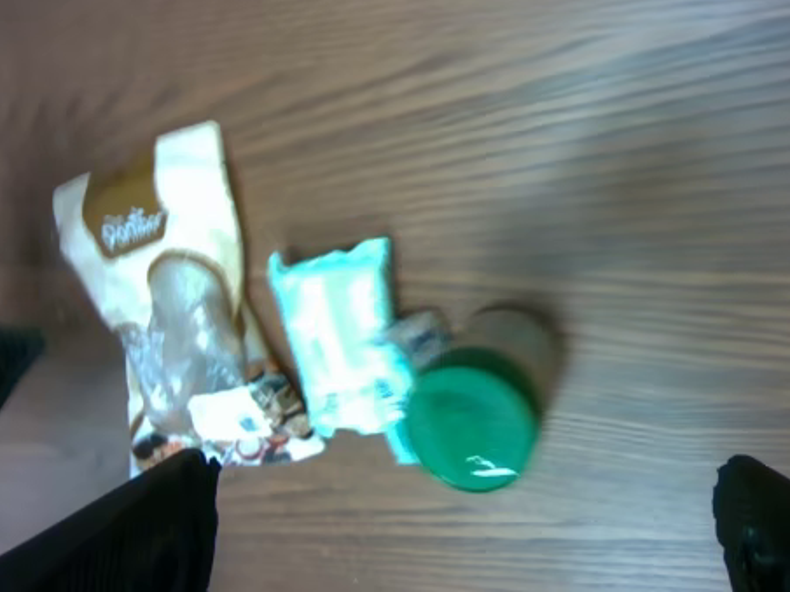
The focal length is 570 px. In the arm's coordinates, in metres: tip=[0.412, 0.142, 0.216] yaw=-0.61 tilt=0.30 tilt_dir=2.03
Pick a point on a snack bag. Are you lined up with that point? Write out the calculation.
Snack bag: pixel (145, 219)
Where the gripper would land: (595, 227)
Error right in the image ≈ -0.279 m
Error up in the image ≈ -0.007 m
Image right, in the arm's axes = (cos(yaw), sin(yaw)) = (cos(-0.61), sin(-0.61)) = (0.820, -0.573)
Image up, in the arm's axes = (-sin(yaw), cos(yaw)) = (0.573, 0.820)
Move = error right · image right + error up · image up = -0.279 · (0.820, -0.573) + (-0.007) · (0.573, 0.820) = (-0.233, 0.154) m
New position = tip + move = (0.412, 0.142) + (-0.233, 0.154) = (0.179, 0.296) m
Distance to move = √((-0.233)² + 0.154²) = 0.279 m
Lined up (within 0.02 m)? 0.279 ≥ 0.02, so no
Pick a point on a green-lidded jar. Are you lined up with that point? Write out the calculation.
Green-lidded jar: pixel (472, 416)
Where the gripper would land: (595, 227)
Error right in the image ≈ -0.042 m
Error up in the image ≈ -0.072 m
Image right, in the arm's axes = (cos(yaw), sin(yaw)) = (cos(-0.61), sin(-0.61)) = (0.820, -0.573)
Image up, in the arm's axes = (-sin(yaw), cos(yaw)) = (0.573, 0.820)
Move = error right · image right + error up · image up = -0.042 · (0.820, -0.573) + (-0.072) · (0.573, 0.820) = (-0.076, -0.035) m
New position = tip + move = (0.412, 0.142) + (-0.076, -0.035) = (0.336, 0.107) m
Distance to move = √((-0.076)² + (-0.035)²) = 0.084 m
Lined up (within 0.02 m)? 0.084 ≥ 0.02, so no
